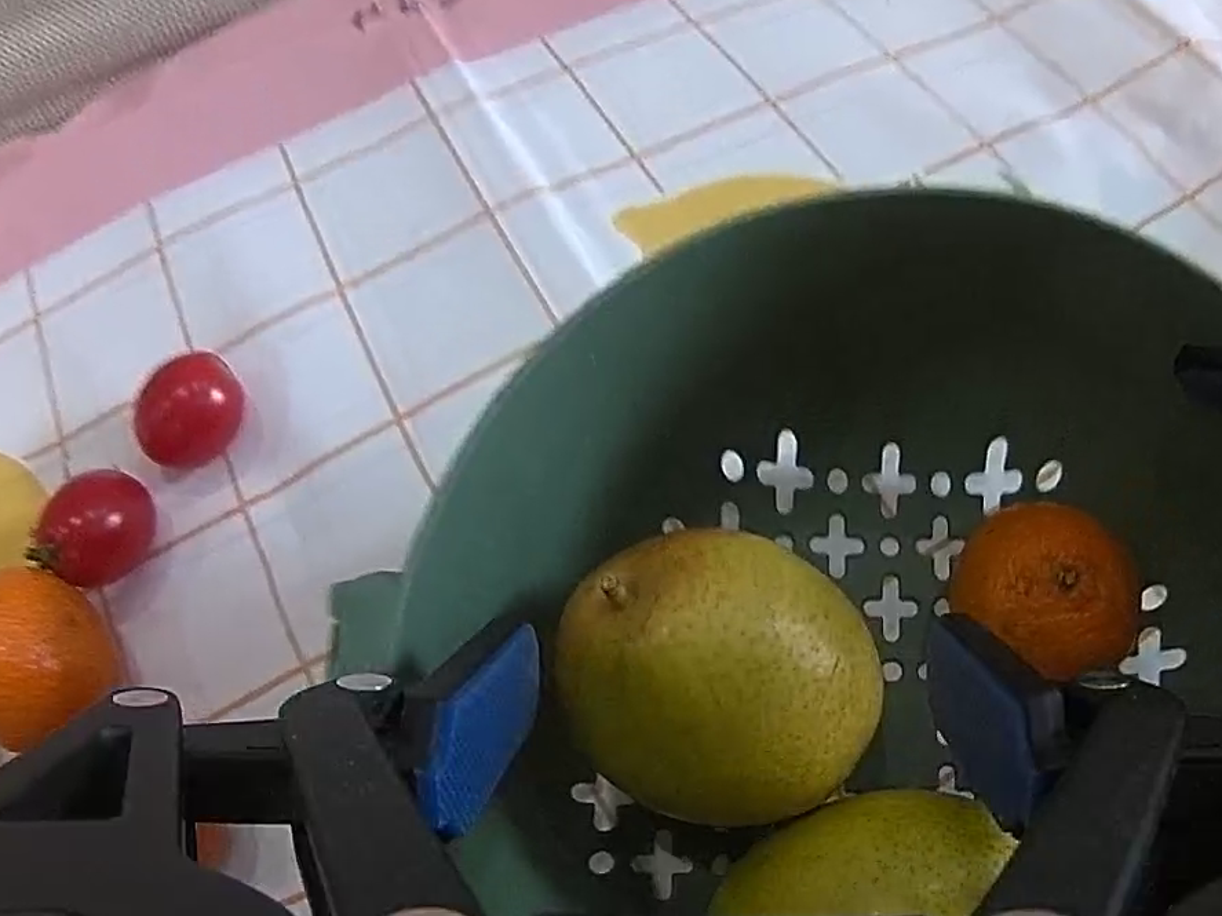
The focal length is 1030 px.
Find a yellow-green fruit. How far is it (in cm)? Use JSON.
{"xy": [714, 675], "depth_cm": 17.0}
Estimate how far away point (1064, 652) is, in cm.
20.9
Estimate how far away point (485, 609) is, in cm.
17.7
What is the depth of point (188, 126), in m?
0.313
